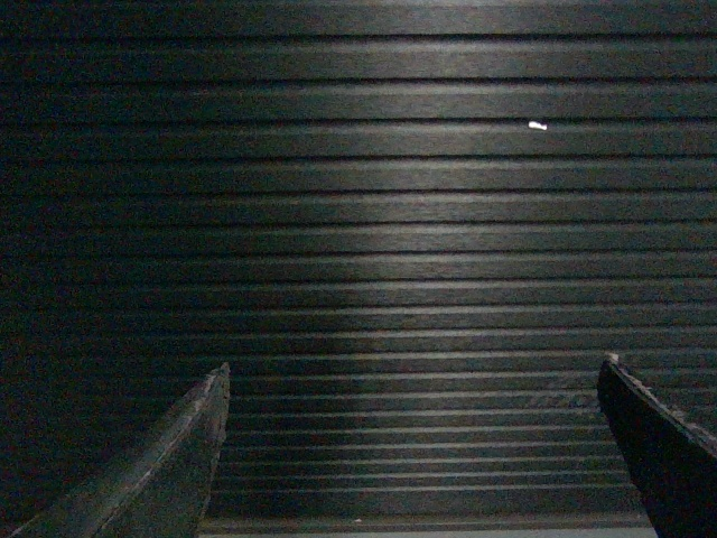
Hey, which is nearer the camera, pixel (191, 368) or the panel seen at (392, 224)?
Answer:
The panel seen at (392, 224), I think.
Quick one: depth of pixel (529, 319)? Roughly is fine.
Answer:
34 centimetres from the camera.
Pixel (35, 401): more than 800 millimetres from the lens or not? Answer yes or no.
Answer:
No.
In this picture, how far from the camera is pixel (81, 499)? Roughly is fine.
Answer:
Its depth is about 6 centimetres.
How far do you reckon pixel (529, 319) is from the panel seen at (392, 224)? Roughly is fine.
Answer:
About 13 centimetres.
